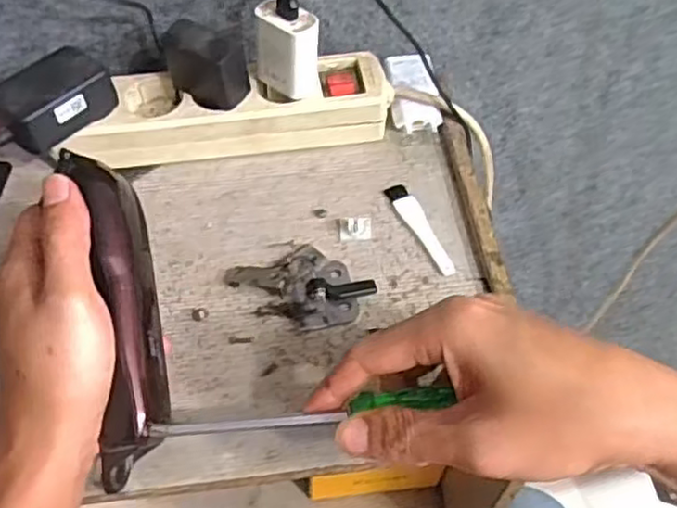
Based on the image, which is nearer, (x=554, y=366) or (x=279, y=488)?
(x=554, y=366)

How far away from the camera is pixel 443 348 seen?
0.948 ft

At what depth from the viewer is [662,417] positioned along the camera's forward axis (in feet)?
0.851

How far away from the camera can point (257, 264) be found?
0.433 metres

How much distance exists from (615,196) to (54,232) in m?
0.559

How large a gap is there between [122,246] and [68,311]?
0.178 ft

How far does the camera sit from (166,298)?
41.8 centimetres

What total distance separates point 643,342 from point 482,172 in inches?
22.01

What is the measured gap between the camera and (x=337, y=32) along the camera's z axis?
50.2cm

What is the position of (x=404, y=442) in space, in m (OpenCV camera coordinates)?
(0.028, 0.080, 0.293)

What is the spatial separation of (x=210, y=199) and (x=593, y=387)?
0.925 ft

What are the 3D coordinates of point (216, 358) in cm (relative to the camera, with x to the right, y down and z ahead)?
(-7.0, 6.0, 39.9)

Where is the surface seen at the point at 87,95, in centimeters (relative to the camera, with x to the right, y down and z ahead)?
(-15.7, -9.9, 43.2)

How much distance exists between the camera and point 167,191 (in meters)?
0.463

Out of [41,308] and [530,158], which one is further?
[530,158]

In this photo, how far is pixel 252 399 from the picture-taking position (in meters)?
0.384

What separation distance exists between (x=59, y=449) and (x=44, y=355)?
0.042m

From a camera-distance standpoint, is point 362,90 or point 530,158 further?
point 530,158

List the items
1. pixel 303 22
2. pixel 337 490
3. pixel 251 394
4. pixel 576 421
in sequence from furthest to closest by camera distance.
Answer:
pixel 337 490, pixel 303 22, pixel 251 394, pixel 576 421

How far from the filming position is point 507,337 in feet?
0.913

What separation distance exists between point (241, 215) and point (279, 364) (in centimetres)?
11.1

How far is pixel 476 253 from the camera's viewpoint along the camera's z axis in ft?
1.433

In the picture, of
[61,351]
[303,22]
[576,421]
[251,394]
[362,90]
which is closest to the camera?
[576,421]
